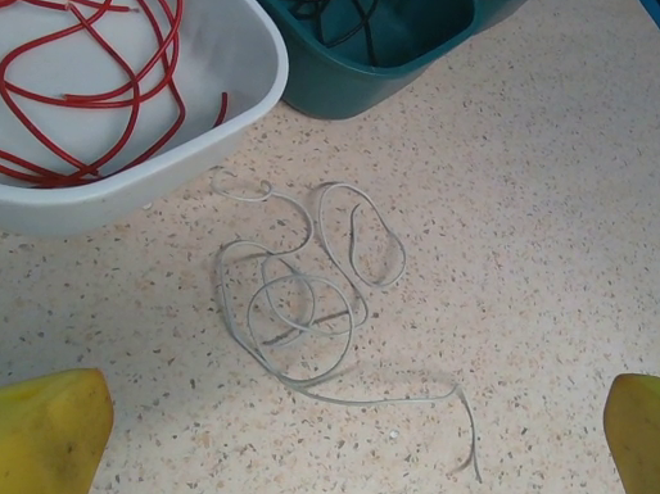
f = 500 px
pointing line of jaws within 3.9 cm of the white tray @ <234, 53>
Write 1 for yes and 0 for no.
0
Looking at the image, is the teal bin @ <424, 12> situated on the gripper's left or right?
Looks like right.
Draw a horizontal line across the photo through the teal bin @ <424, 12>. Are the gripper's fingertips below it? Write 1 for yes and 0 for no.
1.
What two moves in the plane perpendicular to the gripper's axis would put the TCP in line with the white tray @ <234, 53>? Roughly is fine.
The gripper should go 3 in left and 1 in up.
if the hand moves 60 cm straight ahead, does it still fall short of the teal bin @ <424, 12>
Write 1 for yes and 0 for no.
0
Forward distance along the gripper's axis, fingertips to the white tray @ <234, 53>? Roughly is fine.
The white tray @ <234, 53> is 9 in ahead.
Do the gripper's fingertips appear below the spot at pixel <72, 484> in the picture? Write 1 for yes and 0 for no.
0.
